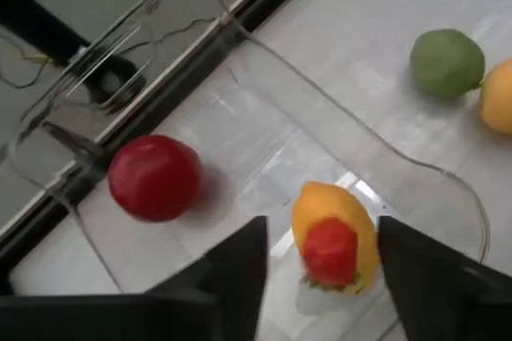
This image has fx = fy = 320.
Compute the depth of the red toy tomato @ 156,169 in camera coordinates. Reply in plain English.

Maybe 22.5 cm.

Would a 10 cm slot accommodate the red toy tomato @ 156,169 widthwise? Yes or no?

Yes.

